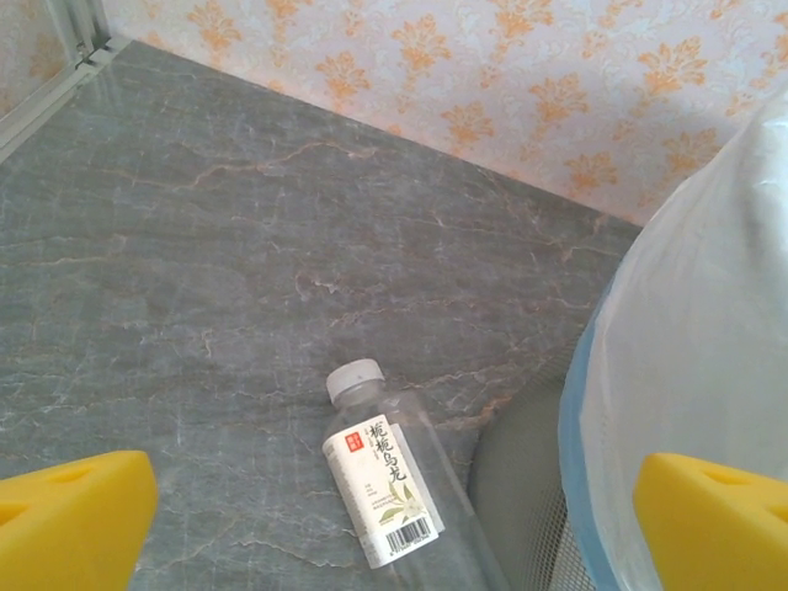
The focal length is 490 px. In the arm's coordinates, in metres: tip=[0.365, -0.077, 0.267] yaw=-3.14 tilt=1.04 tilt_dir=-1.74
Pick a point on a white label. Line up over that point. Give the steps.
White label: at (389, 504)
Going straight down, the gripper lands at: (287, 563)
Error right in the image ~ 0.053 m
Error up in the image ~ 0.029 m
Image right, in the arm's axes = (cos(yaw), sin(yaw)) = (cos(-3.14), sin(-3.14)) = (-1.000, -0.002)
Image up, in the arm's axes = (-sin(yaw), cos(yaw)) = (0.002, -1.000)
Move = error right * image right + error up * image up = 0.053 * (-1.000, -0.002) + 0.029 * (0.002, -1.000) = (-0.053, -0.029) m
Goal = tip + move = (0.365, -0.077) + (-0.053, -0.029) = (0.312, -0.106) m
Distance to move = sqrt((-0.053)**2 + (-0.029)**2) = 0.060 m
Lined up before the move (within 0.02 m)? 0.060 >= 0.02, so no
